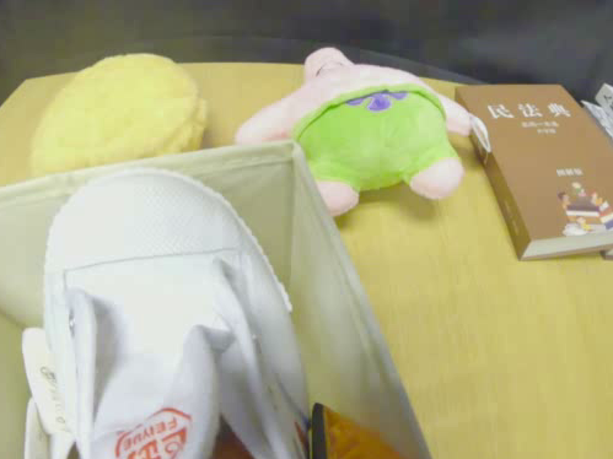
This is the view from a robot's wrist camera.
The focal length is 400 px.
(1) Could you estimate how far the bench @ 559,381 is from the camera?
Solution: The bench @ 559,381 sits about 27.9 cm away.
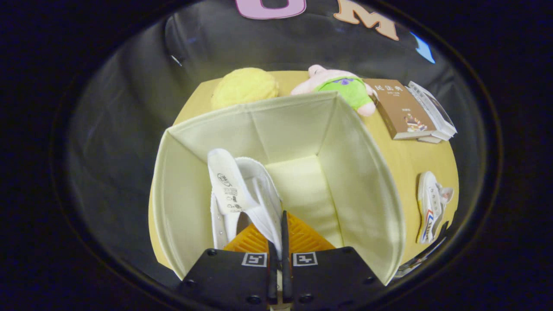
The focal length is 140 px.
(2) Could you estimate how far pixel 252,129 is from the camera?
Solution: Pixel 252,129 sits about 15.2 cm away.
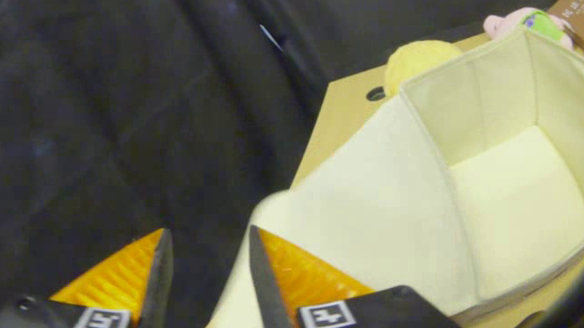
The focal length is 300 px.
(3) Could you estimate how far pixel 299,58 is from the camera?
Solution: Pixel 299,58 sits about 93.2 cm away.
